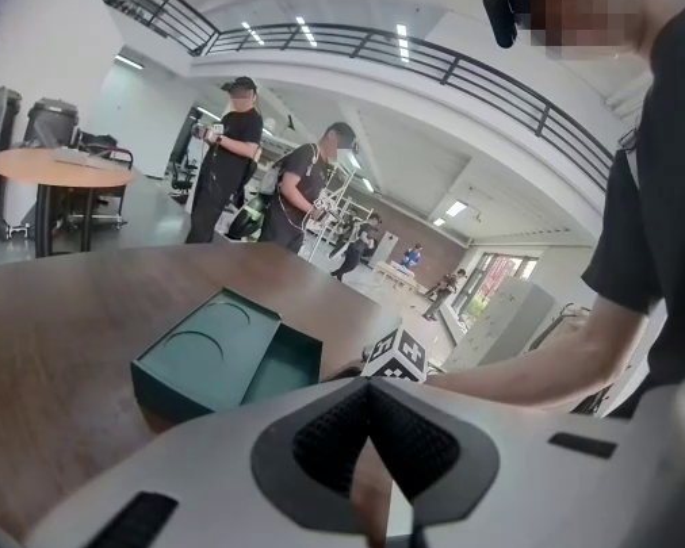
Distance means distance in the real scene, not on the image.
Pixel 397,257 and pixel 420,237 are 0.8 m apart.
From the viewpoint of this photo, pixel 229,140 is 1.4 m away.
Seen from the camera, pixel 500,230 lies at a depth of 3.7 m.
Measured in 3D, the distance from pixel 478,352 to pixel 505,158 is 2.4 m.
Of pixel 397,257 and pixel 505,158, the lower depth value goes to pixel 505,158.
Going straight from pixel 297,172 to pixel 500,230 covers 4.5 m.
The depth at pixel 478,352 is 2.4 m.
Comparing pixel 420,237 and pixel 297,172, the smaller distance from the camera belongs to pixel 297,172.
